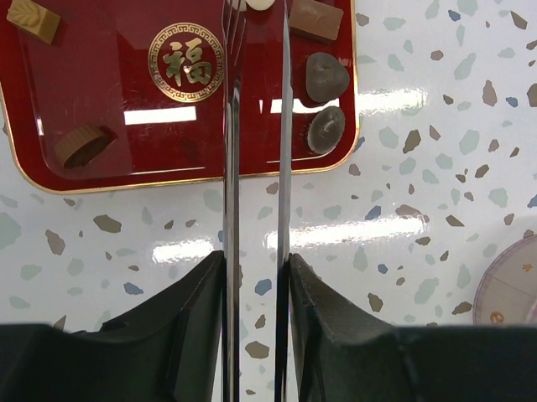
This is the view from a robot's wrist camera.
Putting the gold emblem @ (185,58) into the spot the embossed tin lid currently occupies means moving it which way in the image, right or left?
right
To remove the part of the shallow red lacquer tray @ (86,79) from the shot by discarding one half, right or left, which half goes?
left
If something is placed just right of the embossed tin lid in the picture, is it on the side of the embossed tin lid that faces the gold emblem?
no
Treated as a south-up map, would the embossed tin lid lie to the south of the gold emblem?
no
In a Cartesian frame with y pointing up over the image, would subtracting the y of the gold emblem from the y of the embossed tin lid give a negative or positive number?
negative
